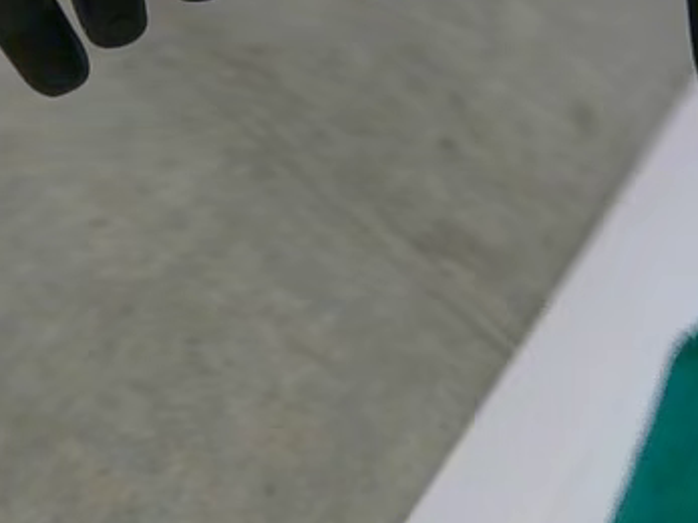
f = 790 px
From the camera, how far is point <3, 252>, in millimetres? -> 475 millimetres
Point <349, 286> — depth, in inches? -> 20.5 inches
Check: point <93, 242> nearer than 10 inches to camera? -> no
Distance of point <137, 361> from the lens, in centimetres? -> 49.2 centimetres
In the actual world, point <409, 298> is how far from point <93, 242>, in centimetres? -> 20.7 centimetres
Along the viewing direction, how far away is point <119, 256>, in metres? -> 0.490 metres
